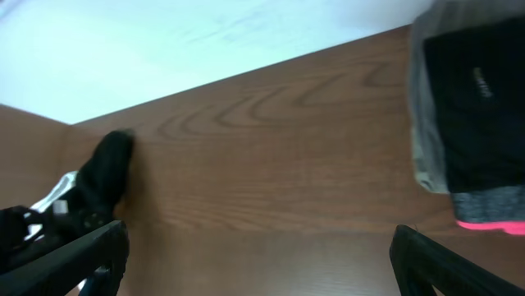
Lining up the fingers on the black garment at <474, 57> means moving them 27.2 centimeters to the right and 3.5 centimeters up.
The axial distance from the jaws to the black garment at <474, 57> is 28.3 centimeters.
